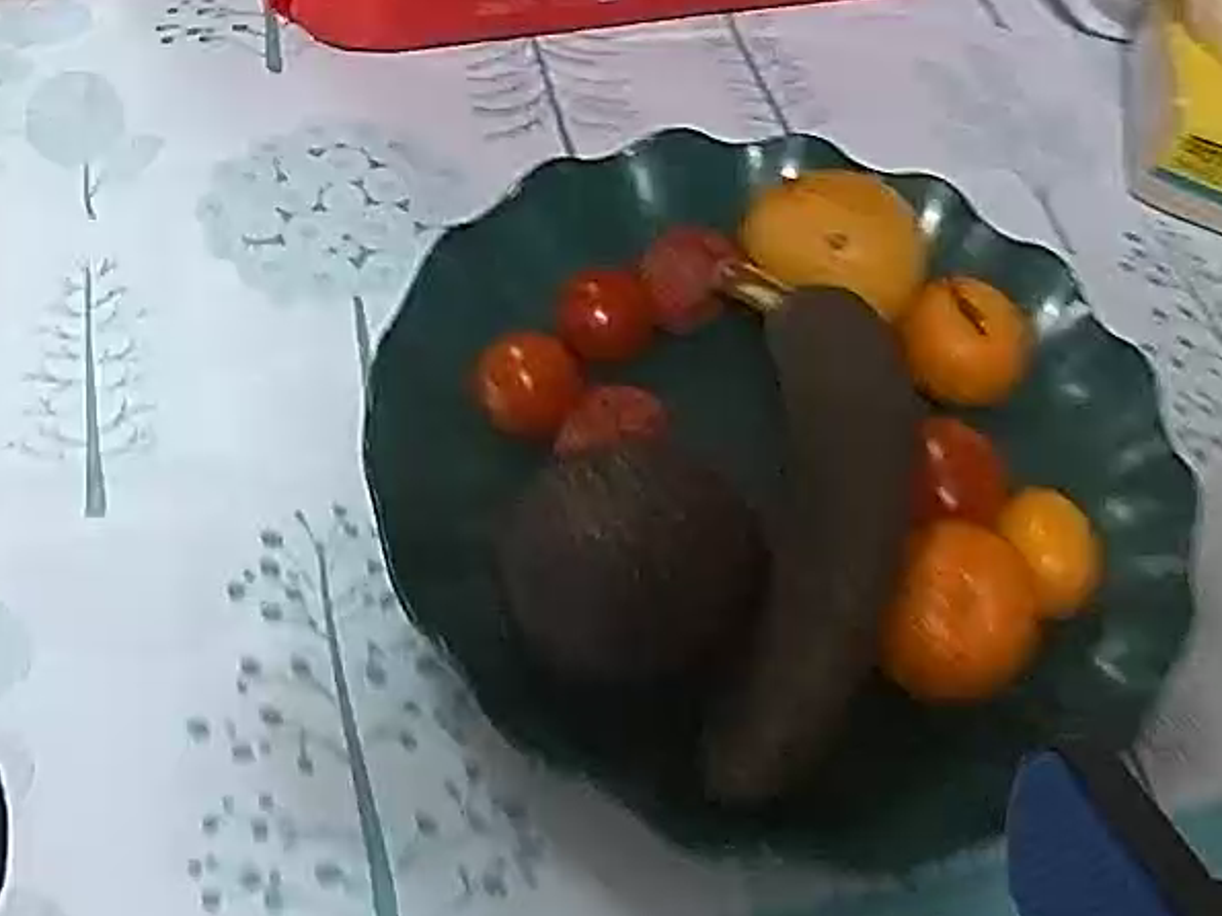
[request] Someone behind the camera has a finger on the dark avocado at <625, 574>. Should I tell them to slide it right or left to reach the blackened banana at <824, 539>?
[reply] Right.
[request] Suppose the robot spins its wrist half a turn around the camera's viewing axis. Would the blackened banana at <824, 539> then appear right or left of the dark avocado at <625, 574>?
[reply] Left.
